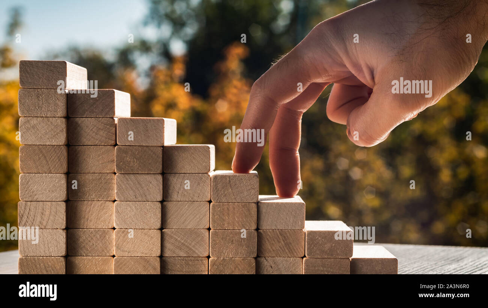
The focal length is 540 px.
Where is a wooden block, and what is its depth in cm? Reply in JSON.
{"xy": [51, 74], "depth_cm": 28.2}
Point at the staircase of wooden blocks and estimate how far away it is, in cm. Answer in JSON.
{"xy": [150, 195], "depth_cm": 28.0}
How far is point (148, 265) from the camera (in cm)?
27.8
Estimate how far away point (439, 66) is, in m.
0.246
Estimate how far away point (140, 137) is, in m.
0.281
